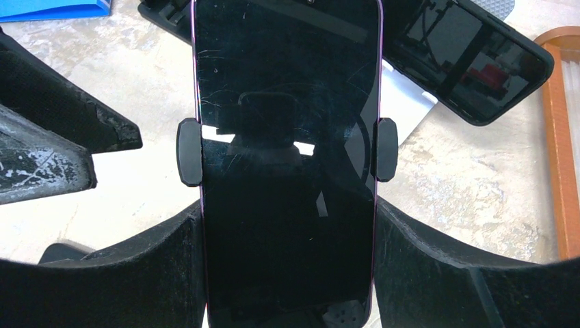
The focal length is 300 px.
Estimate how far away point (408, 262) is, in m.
0.089
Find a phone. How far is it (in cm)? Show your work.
Location: (286, 52)
Edge pixels: (202, 163), (374, 163)
Size in pixels = 374 - 202 = 172 px
True size ≈ 6.5 cm
Depth = focal length × true size / size in pixels = 300 × 6.5 / 172 = 11.3 cm
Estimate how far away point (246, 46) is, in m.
0.104
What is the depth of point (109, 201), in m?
0.305
